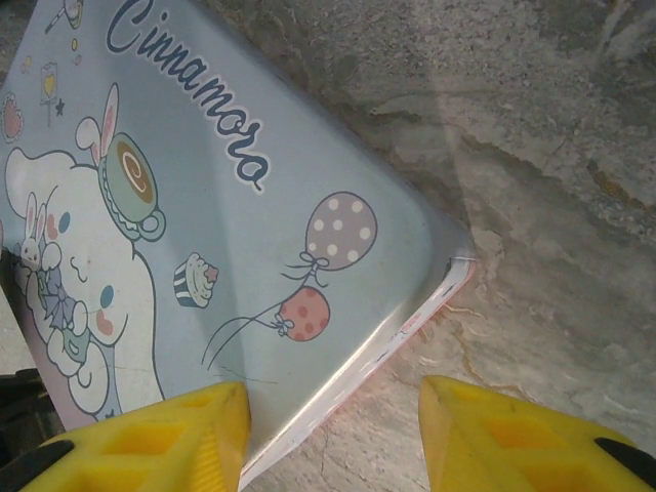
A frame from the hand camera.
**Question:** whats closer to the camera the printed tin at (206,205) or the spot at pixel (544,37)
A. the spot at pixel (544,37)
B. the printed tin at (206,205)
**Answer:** B. the printed tin at (206,205)

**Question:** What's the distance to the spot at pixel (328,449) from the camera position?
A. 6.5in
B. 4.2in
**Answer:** A. 6.5in

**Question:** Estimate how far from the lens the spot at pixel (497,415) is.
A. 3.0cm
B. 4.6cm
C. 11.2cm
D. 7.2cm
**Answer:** D. 7.2cm

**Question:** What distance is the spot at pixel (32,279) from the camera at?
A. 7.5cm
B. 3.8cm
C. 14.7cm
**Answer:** C. 14.7cm

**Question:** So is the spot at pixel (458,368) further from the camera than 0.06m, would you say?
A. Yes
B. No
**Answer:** A. Yes

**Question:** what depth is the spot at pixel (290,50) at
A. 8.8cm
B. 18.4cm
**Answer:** B. 18.4cm

